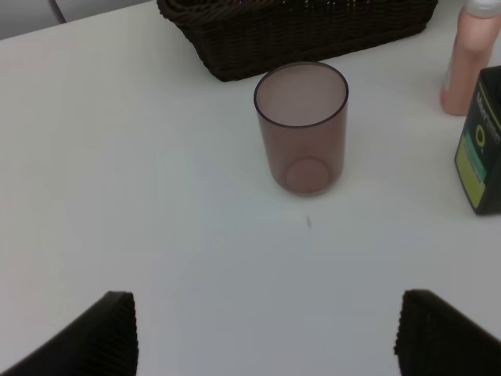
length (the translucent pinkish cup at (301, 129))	4.3 in.
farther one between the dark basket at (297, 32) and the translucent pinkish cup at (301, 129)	The dark basket.
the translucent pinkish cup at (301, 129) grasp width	2.5 in.
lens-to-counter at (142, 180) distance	17.1 in.
